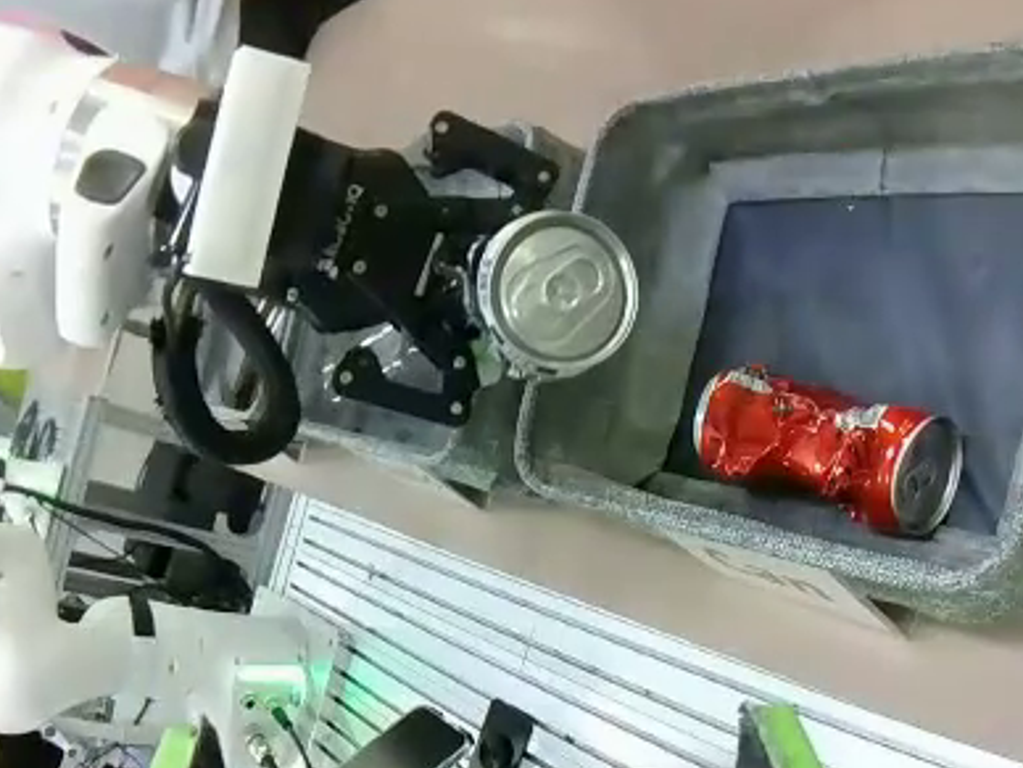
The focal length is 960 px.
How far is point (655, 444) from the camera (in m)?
0.526
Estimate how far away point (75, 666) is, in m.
0.958
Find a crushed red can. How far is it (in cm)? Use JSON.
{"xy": [887, 463], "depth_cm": 36.7}
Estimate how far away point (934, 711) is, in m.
0.375
